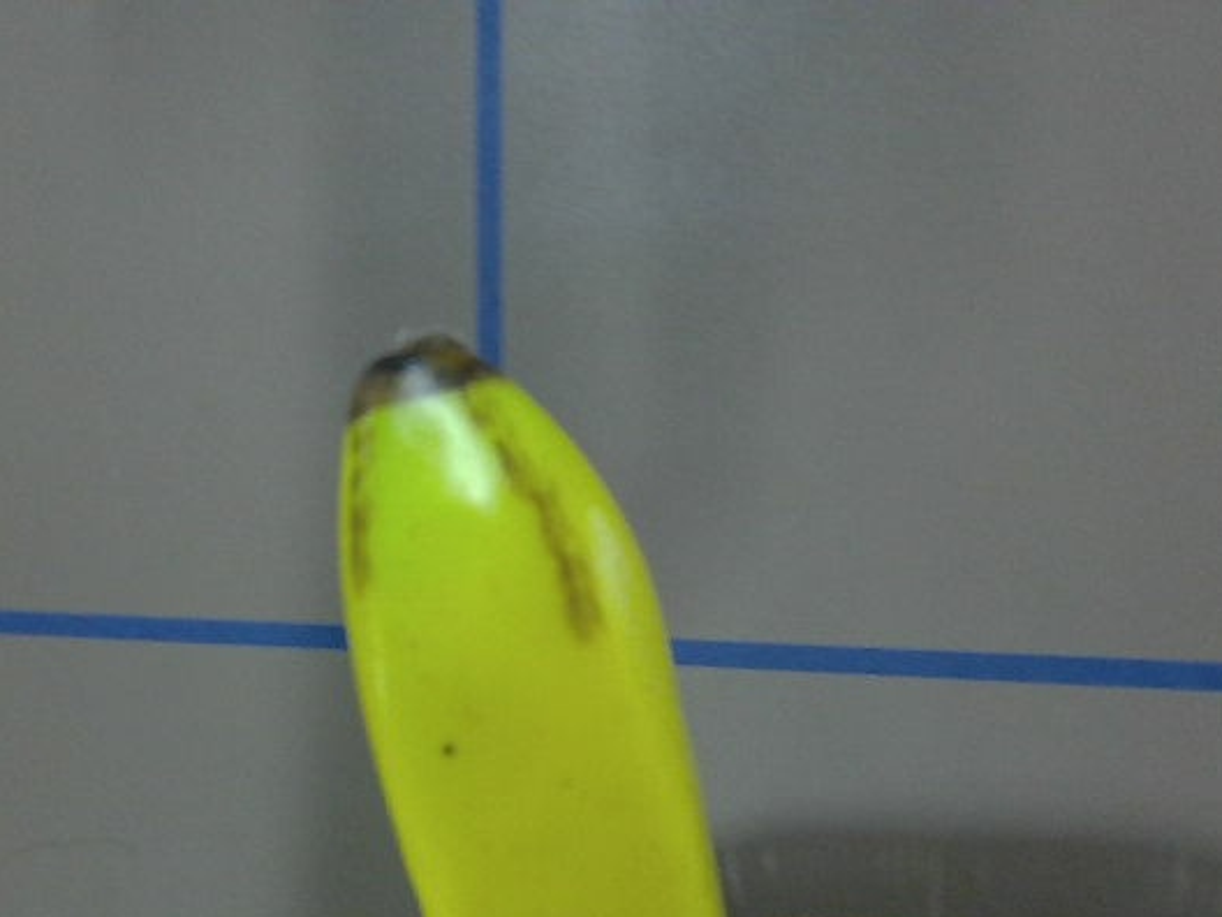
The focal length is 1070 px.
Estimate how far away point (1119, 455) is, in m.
0.38
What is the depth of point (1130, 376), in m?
0.38
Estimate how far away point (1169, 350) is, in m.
0.37
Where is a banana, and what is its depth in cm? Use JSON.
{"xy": [510, 658], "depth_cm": 11.1}
